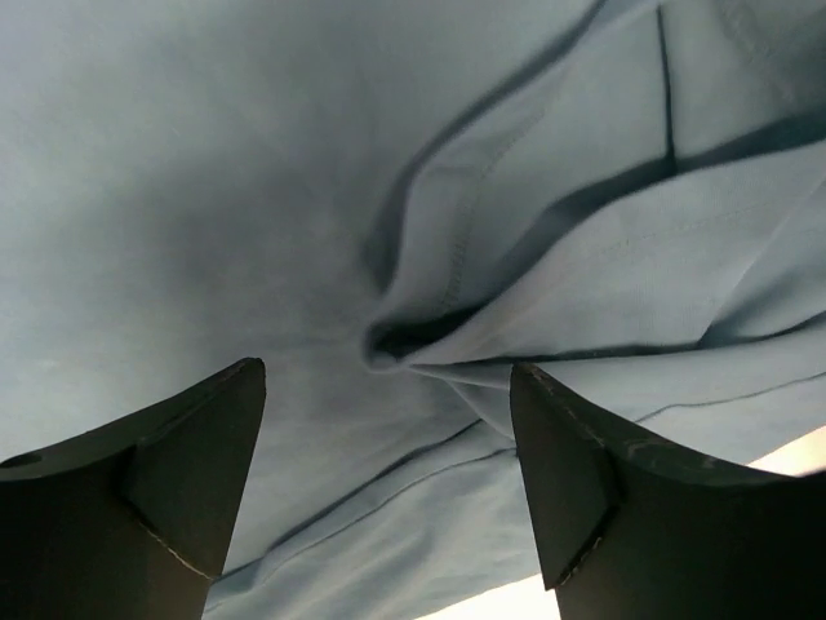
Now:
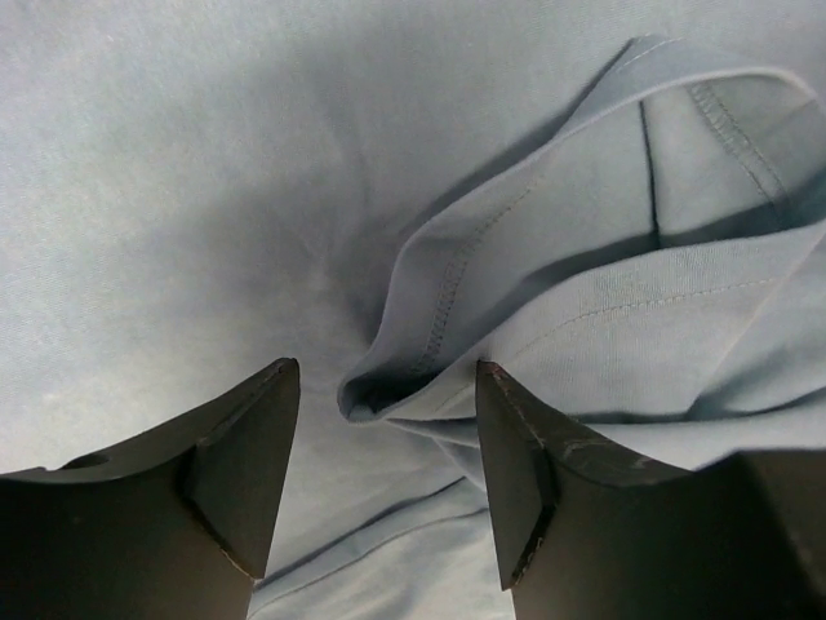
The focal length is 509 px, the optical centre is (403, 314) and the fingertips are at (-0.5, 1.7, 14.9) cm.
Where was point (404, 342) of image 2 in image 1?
[422, 283]
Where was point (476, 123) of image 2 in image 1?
[486, 39]
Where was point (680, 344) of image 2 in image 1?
[692, 270]
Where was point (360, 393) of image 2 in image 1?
[377, 339]
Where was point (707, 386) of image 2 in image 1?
[719, 314]
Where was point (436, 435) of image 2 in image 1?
[455, 378]
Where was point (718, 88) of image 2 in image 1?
out of view
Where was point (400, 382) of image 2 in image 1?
[421, 324]
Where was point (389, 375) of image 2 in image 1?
[408, 317]
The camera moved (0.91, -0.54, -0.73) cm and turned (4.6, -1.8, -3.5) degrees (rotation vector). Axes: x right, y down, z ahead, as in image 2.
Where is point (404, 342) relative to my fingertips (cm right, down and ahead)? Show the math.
Same point in image 1: (422, 283)
Lens distortion: small
With the camera's turn undone = (422, 283) rotated by (-4.6, 1.8, 3.5) degrees = (439, 326)
Parallax in x = 439 − 404 = 35 px
Pixels from centre = 439 − 403 = 36 px
Depth = (focal length × move right − pixels from centre × move ahead) ÷ parallax = (509 × 0.91 − 36 × (-0.73)) ÷ 35 = (463.19 − (-26.28)) ÷ 35 = 489.47 ÷ 35 = 14.0 cm
Right of the camera = (x − centre x) × depth ÷ focal length = (404 − 403) × 14.0 ÷ 509 = 0.0 cm
Down from the camera = (y − centre y) × depth ÷ focal length = (342 − 314) × 14.0 ÷ 509 = 0.8 cm
Offset = (right, down, depth) − fingertips = (0.0, 0.8, 14.0) − (-0.5, 1.7, 14.9) = (0.5, -0.9, -0.9) cm
Would closing now pinch that exact spot? maybe
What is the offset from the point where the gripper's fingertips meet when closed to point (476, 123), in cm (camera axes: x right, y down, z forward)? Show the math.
Same point in image 1: (486, 39)
Lens distortion: small
With the camera's turn undone = (486, 39) rotated by (-4.6, 1.8, 3.5) degrees = (514, 94)
Parallax in x = 514 − 476 = 38 px
Pixels from centre = 514 − 403 = 111 px
Depth = (focal length × move right − pixels from centre × move ahead) ÷ parallax = (509 × 0.91 − 111 × (-0.73)) ÷ 38 = (463.19 − (-81.03)) ÷ 38 = 544.22 ÷ 38 = 14.3 cm
Right of the camera = (x − centre x) × depth ÷ focal length = (476 − 403) × 14.3 ÷ 509 = 2.1 cm
Down from the camera = (y − centre y) × depth ÷ focal length = (123 − 314) × 14.3 ÷ 509 = -5.4 cm
Offset = (right, down, depth) − fingertips = (2.1, -5.4, 14.3) − (-0.5, 1.7, 14.9) = (2.6, -7.1, -0.6) cm
Would closing now pinch that exact spot? no
